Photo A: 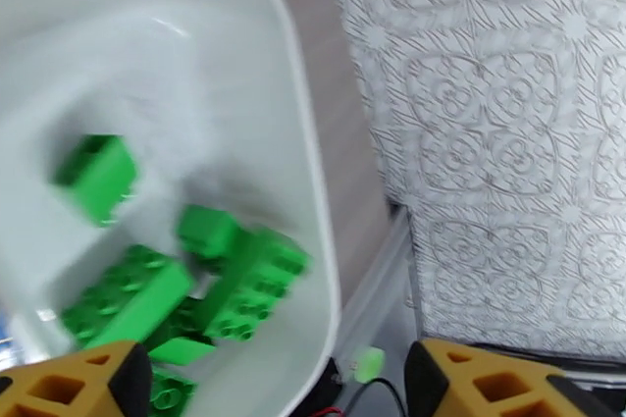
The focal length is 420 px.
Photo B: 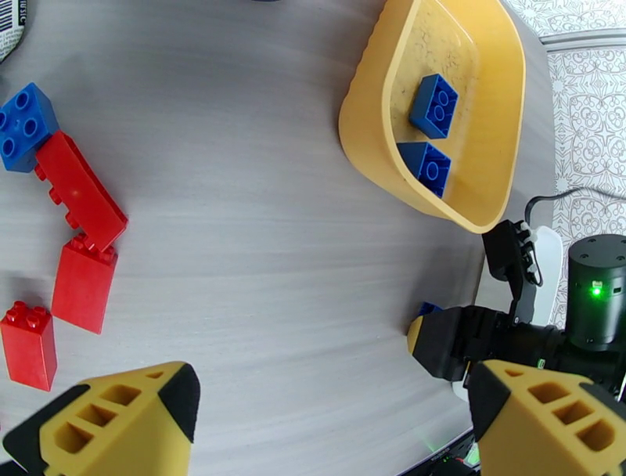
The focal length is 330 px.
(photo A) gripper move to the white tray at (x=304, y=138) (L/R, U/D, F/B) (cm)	1.8 to the right; 1.0 up; 12.5 forward
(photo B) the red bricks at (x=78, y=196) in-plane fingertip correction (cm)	11.7 to the left; 4.5 up
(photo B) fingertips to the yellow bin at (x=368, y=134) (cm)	14.9
